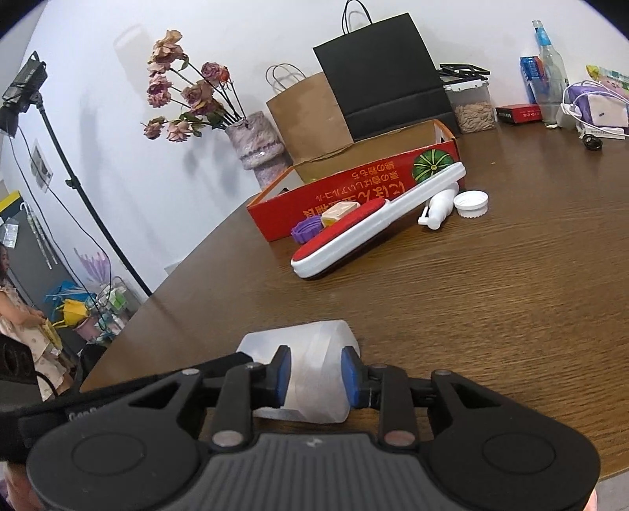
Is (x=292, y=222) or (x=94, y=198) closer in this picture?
(x=292, y=222)

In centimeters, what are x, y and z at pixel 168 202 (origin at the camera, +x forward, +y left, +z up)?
(112.8, 64.2, 35.5)

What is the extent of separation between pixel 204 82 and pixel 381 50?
436mm

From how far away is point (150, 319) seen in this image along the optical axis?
0.473 meters

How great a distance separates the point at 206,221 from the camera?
1.132 metres

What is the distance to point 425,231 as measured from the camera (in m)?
0.301

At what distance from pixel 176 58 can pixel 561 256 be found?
770mm

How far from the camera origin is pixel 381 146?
533mm

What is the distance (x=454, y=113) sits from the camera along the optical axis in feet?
1.730

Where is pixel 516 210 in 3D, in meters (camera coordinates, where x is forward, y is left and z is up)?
(0.255, -0.217, 0.080)

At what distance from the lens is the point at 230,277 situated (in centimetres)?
44.3

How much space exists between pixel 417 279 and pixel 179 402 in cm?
22.2

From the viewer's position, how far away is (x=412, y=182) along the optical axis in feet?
1.165

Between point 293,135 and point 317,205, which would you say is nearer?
point 317,205

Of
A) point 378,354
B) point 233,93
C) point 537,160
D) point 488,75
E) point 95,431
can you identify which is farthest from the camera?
point 233,93

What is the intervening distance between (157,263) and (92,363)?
0.721m

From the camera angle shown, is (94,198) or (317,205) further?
(94,198)

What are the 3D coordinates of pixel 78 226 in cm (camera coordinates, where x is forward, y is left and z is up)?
(150.5, 164.6, 40.1)

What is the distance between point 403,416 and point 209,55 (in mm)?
1027

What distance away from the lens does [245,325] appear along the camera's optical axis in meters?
0.314

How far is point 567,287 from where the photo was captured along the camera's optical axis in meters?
0.157

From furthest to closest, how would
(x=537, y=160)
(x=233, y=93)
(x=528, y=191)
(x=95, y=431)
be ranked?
(x=233, y=93) > (x=537, y=160) > (x=528, y=191) > (x=95, y=431)

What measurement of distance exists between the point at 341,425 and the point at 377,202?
9.33 inches
